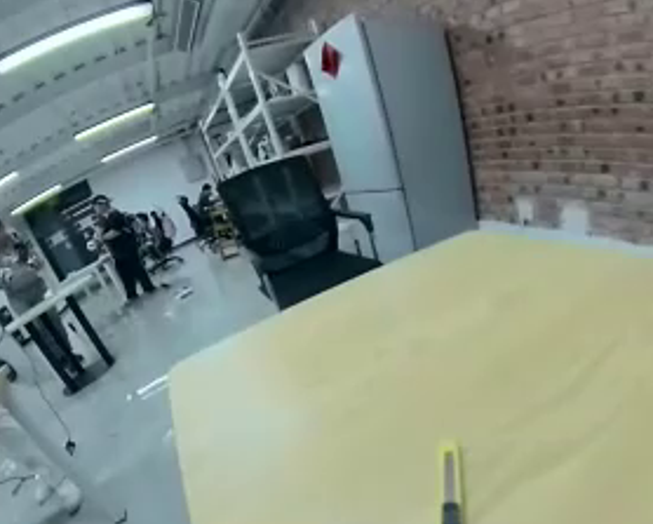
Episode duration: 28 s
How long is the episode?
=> The episode is 28 seconds long.
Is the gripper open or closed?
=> The gripper can't be seen clearly enough in this photo to tell.
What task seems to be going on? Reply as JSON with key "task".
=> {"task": "unclear, possibly handling the yellow tool on the table"}
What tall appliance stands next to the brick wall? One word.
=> Fridge
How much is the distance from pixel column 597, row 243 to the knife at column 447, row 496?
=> Approximately 172.2 cm.
